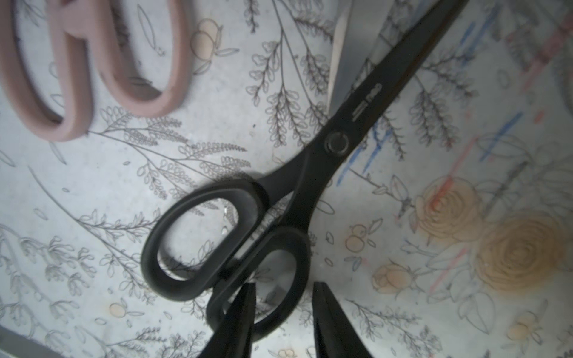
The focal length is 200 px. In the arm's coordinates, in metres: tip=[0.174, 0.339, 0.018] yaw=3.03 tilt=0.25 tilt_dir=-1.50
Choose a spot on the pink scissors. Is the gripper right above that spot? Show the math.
Pink scissors: pixel (80, 21)
Going straight down, the gripper lands at: (285, 285)
Gap right in the picture: about -0.071 m
Gap up in the picture: about 0.104 m
Picture right, in the arm's axes = (cos(yaw), sin(yaw)) = (cos(3.03), sin(3.03)) = (-0.994, 0.111)
Picture up, in the arm's axes = (-sin(yaw), cos(yaw)) = (-0.111, -0.994)
Move = gap right * picture right + gap up * picture up = -0.071 * (-0.994, 0.111) + 0.104 * (-0.111, -0.994) = (0.059, -0.111) m
Goal = tip + move = (0.174, 0.339) + (0.059, -0.111) = (0.233, 0.228) m
Distance to move = sqrt(0.059^2 + (-0.111)^2) = 0.126 m
Lined up (within 0.02 m)? 0.126 >= 0.02, so no
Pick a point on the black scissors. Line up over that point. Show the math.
Black scissors: pixel (303, 177)
Going straight down, the gripper lands at: (285, 285)
Gap right in the picture: about 0.007 m
Gap up in the picture: about 0.053 m
Picture right, in the arm's axes = (cos(yaw), sin(yaw)) = (cos(3.03), sin(3.03)) = (-0.994, 0.111)
Picture up, in the arm's axes = (-sin(yaw), cos(yaw)) = (-0.111, -0.994)
Move = gap right * picture right + gap up * picture up = 0.007 * (-0.994, 0.111) + 0.053 * (-0.111, -0.994) = (-0.013, -0.052) m
Goal = tip + move = (0.174, 0.339) + (-0.013, -0.052) = (0.161, 0.287) m
Distance to move = sqrt((-0.013)^2 + (-0.052)^2) = 0.054 m
Lined up before moving (within 0.02 m)? 0.054 >= 0.02, so no
